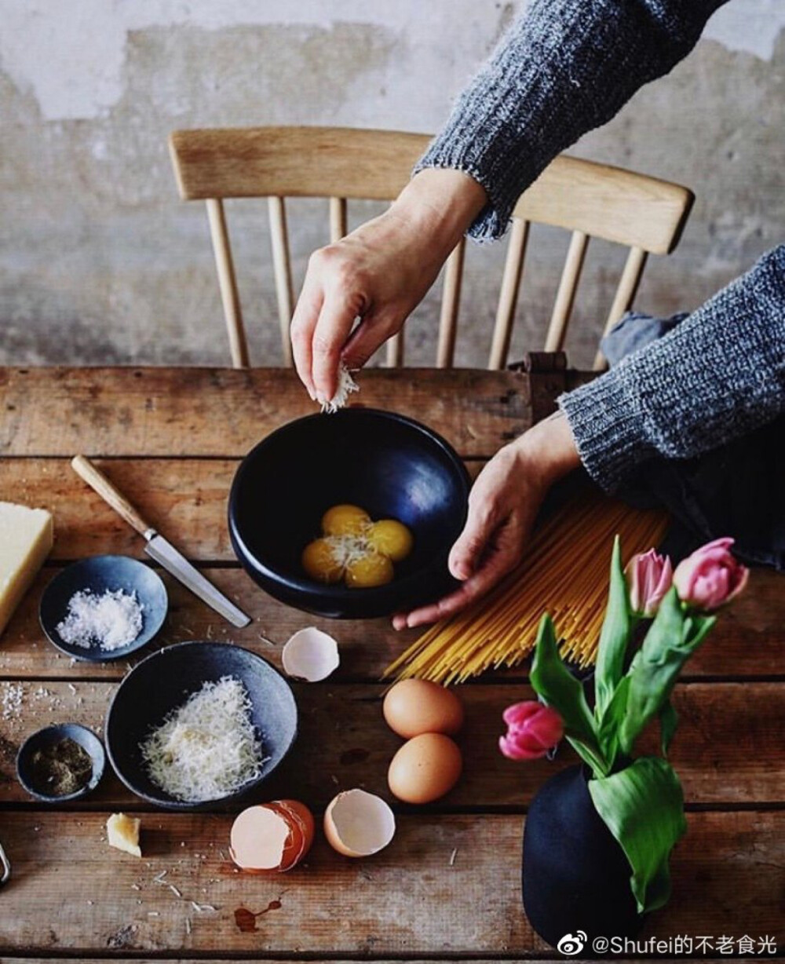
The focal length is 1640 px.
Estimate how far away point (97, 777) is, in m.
1.120
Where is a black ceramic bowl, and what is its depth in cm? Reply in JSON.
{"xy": [359, 479], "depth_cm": 129.3}
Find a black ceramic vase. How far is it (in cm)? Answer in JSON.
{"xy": [575, 867], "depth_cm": 102.2}
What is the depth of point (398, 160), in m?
1.420
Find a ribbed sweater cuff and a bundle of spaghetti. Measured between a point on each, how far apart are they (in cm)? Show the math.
Ribbed sweater cuff: at (607, 428), depth ≈ 123.6 cm
Bundle of spaghetti: at (536, 593), depth ≈ 122.5 cm
Difference in the image plane ≈ 13.5 cm
Depth difference = 123.6 - 122.5 = 1.1 cm
Straight-line distance = √(difference in the image plane² + depth difference²) = √(13.5² + 1.1²) = 13.5 cm
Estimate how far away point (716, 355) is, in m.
1.209
